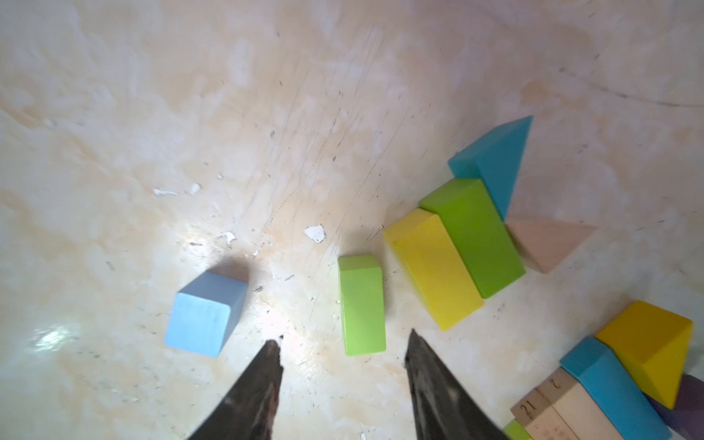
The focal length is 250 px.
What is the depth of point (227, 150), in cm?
15.4
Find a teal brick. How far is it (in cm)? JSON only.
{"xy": [609, 388], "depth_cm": 17.4}
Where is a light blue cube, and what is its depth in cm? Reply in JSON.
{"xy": [205, 312], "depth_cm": 13.4}
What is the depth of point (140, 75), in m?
0.15
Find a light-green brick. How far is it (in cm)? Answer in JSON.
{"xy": [361, 304], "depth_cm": 14.6}
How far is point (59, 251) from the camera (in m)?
0.15
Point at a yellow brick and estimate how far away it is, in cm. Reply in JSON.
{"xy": [431, 266], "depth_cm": 14.1}
